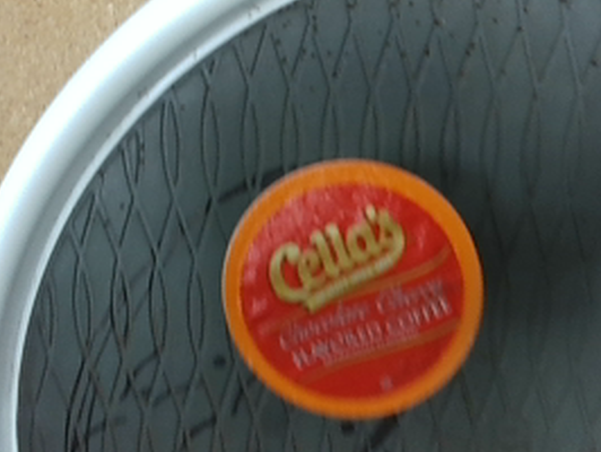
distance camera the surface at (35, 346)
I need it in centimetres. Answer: 19.2
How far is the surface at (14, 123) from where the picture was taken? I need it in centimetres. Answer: 36.3
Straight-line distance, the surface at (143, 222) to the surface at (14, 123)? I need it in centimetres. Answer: 21.6
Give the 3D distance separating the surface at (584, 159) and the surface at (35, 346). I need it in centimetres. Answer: 15.1
